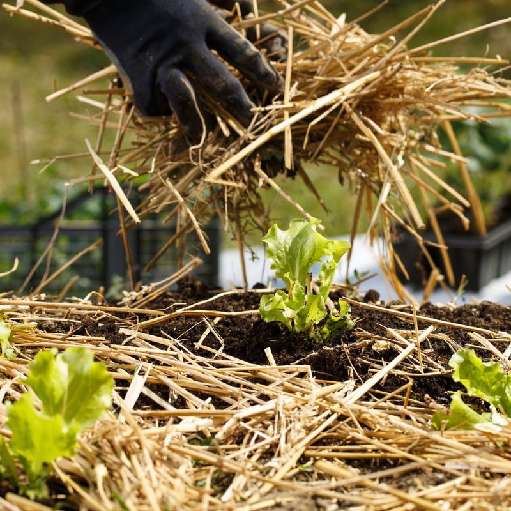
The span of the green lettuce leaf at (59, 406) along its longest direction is eight centimetres.
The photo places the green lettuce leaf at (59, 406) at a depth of sixty-four centimetres.
